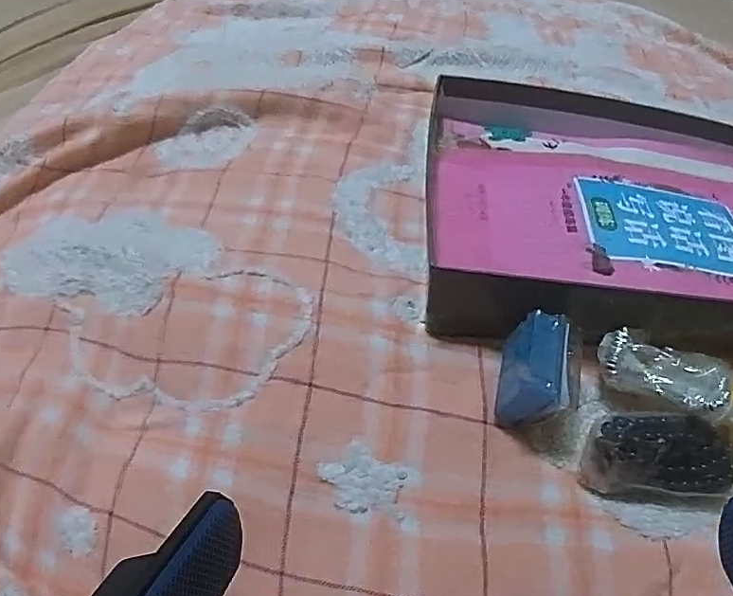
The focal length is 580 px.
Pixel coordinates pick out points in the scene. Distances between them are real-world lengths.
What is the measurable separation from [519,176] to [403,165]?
7.7cm

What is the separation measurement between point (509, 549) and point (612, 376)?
0.091 metres

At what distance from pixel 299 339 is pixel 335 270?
5.1 centimetres

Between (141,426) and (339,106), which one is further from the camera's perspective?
(339,106)

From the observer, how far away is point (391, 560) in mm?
201

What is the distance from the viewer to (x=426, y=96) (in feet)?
1.500

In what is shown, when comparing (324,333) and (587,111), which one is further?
(587,111)

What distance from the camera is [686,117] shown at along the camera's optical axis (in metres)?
0.403

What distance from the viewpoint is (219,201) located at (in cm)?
35.2

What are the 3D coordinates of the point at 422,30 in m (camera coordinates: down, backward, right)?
(-0.298, -0.601, 0.052)

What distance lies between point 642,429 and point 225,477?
169 mm

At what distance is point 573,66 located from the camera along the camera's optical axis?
1.781 ft

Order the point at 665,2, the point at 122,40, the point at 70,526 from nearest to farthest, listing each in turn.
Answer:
the point at 70,526 → the point at 122,40 → the point at 665,2

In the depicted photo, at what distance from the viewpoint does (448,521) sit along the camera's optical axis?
0.210m

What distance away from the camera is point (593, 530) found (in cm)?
20.5

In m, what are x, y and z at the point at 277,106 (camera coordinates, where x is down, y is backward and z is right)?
(-0.139, -0.411, -0.068)

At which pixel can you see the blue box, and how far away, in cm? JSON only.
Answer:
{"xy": [533, 370], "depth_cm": 22.4}

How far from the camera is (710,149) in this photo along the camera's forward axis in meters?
0.411
